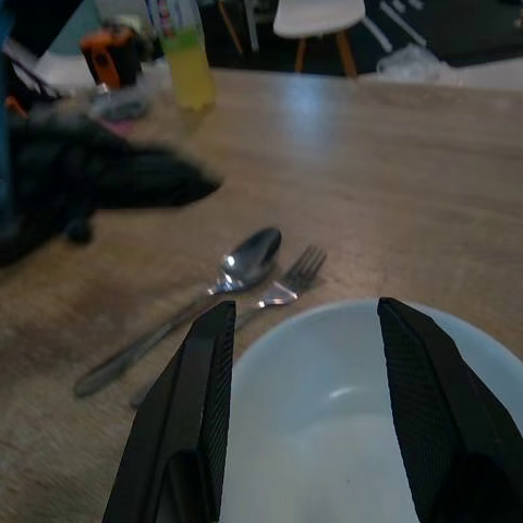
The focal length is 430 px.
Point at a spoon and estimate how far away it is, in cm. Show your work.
Position in the image: (245, 267)
Endpoints: (74, 391), (280, 240)
Span in pixels = √((280 − 74)² + (391 − 240)²) = 255 px
True span ≈ 17.6 cm
Distance from the camera = focal length × true span ÷ span in pixels = 430 × 17.6 ÷ 255 = 29.7 cm
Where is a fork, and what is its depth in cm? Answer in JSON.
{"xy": [296, 280], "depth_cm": 30.9}
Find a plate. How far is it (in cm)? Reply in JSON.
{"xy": [314, 451], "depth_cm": 20.8}
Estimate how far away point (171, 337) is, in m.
0.29
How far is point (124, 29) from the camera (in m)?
0.65
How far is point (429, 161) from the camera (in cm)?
40.0
